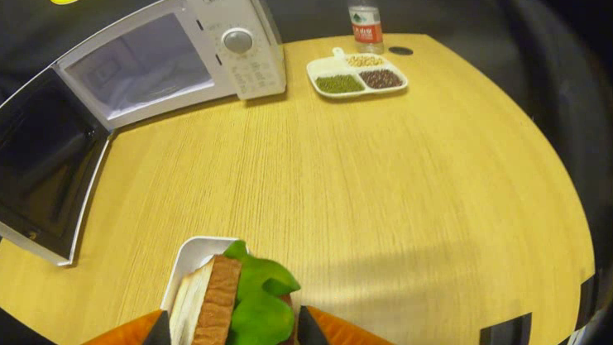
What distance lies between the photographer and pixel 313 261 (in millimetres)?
239

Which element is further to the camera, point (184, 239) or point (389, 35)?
point (389, 35)

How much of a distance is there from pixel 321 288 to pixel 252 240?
0.091 metres

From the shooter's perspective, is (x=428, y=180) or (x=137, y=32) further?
(x=137, y=32)

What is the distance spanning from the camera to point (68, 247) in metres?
0.243

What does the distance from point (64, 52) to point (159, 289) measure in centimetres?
87.9

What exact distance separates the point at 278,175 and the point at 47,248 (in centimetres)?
33.2

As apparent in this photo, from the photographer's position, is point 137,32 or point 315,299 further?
point 137,32

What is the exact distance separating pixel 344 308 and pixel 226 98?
43.0cm

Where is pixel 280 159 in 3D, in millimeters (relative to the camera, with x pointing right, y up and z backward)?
(-33, 19, -337)

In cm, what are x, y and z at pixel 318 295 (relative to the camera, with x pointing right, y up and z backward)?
(1.7, -12.3, -21.5)

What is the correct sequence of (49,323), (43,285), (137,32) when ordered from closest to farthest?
(49,323) → (43,285) → (137,32)

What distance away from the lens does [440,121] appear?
13.77 inches

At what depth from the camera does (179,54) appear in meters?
0.416

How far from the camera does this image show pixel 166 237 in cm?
27.4

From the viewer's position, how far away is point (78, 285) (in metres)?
0.225

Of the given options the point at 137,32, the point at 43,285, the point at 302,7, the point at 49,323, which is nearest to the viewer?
the point at 49,323

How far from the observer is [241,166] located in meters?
0.337

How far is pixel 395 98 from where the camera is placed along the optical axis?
0.395m

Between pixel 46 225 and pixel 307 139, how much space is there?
1.276 feet

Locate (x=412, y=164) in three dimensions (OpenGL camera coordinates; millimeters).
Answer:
(130, 14, -305)

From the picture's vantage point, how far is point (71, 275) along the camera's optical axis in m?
0.236

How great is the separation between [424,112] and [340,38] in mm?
397
